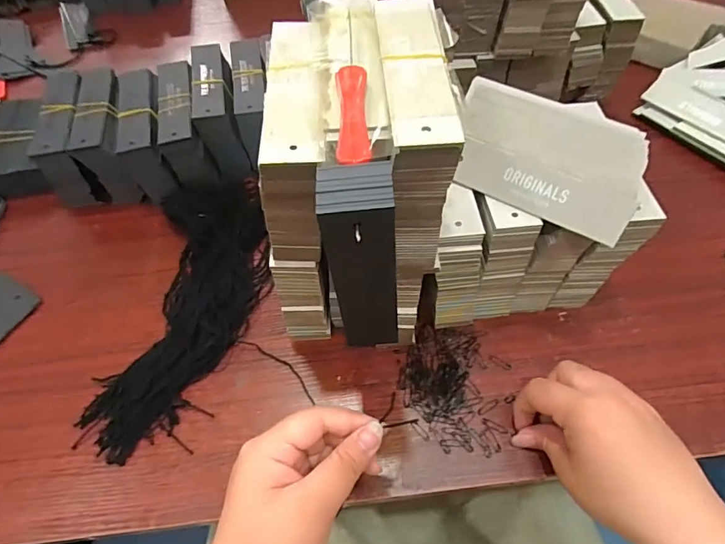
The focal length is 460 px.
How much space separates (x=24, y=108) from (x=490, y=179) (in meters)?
0.54

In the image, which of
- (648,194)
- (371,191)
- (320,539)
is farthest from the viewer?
(648,194)

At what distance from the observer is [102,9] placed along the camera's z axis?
69.2 centimetres

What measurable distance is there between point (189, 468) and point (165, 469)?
0.02 m

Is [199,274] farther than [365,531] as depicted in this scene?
No

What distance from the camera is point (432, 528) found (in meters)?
0.49

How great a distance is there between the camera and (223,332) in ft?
1.26

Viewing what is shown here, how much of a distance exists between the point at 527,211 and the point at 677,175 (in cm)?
28.2

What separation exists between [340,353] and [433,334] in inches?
3.14

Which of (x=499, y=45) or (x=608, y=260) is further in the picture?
(x=499, y=45)

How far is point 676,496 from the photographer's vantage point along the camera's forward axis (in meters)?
0.25

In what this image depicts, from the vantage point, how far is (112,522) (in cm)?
31.5

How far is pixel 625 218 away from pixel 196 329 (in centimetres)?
32.4

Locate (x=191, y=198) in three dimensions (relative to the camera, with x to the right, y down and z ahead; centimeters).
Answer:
(-16.4, -7.0, 44.4)

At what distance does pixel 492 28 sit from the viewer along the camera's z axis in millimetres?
405

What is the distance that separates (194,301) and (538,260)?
0.28 metres

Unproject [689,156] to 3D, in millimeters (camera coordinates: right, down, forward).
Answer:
(345, -122, 499)

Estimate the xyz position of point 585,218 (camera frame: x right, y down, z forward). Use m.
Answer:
(0.145, -0.035, 0.305)

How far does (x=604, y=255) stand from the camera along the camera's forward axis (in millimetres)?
350

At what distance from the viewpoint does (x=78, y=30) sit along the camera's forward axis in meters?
0.66

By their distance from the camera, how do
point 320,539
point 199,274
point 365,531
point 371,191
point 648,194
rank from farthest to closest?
point 365,531 → point 199,274 → point 648,194 → point 320,539 → point 371,191

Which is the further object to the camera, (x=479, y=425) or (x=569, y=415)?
(x=479, y=425)

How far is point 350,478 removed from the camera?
0.25 meters
